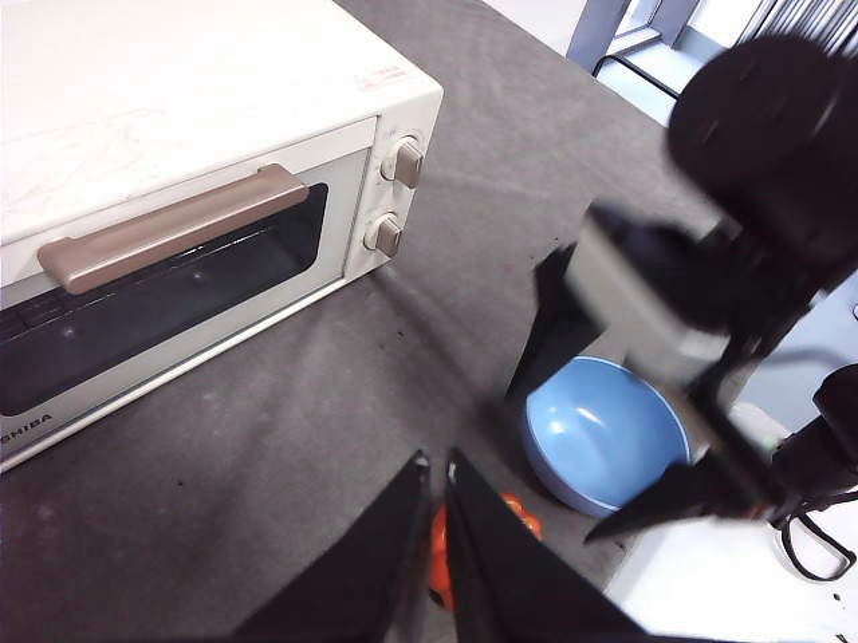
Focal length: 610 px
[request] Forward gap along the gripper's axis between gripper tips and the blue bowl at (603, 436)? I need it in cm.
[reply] That'd be 34.3 cm.
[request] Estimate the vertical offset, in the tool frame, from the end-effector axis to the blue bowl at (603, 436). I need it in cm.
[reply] Move the gripper 20.4 cm down.
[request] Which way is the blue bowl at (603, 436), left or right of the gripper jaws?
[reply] Hmm, right.
